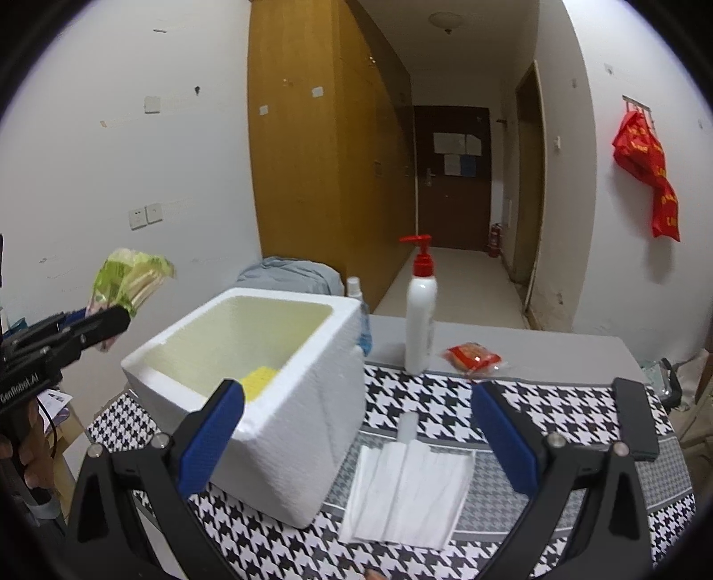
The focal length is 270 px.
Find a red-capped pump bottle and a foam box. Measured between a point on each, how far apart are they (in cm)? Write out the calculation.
Red-capped pump bottle: at (421, 312), depth ≈ 34.8 cm
Foam box: at (284, 428), depth ≈ 14.8 cm
Difference in the image plane ≈ 14.2 cm
Depth difference = 34.8 - 14.8 = 20.0 cm
Straight-line distance = √(difference in the image plane² + depth difference²) = √(14.2² + 20.0²) = 24.5 cm
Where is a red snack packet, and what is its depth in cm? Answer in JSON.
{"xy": [473, 357], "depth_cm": 38.0}
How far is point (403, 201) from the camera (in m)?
2.842
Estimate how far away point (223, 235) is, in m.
1.341
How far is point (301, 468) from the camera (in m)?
0.168
